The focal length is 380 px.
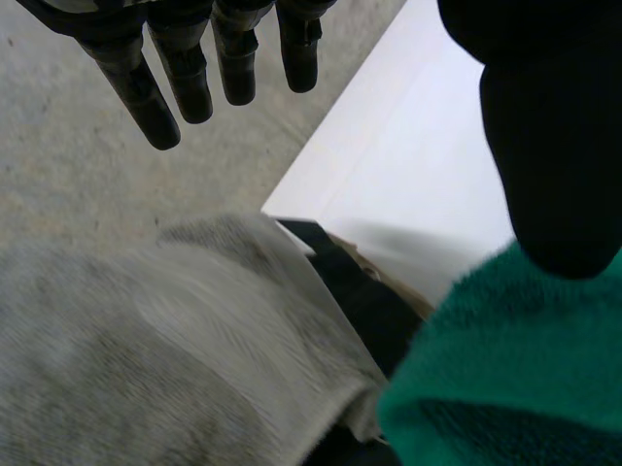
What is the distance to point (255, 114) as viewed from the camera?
0.512 m

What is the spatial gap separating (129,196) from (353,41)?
15.11 inches

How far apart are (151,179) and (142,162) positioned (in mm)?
22

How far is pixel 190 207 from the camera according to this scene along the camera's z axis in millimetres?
493

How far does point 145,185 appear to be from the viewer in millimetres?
466

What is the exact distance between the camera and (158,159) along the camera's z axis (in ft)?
1.538

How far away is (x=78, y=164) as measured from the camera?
0.433 meters

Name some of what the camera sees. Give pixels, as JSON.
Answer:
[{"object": "dark box", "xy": [360, 302]}, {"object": "grey-white cloth", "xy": [155, 349]}, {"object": "green cloth", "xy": [515, 368]}]

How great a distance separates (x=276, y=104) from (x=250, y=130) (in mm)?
53

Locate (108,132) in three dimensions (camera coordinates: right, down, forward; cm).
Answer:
(-23.7, -12.1, 44.1)

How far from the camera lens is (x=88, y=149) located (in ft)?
1.425

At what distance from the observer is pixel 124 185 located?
0.456 meters

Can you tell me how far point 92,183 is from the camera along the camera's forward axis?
17.40 inches

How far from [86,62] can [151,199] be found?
16.4 cm

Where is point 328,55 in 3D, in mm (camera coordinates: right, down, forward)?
(25, -260, 547)
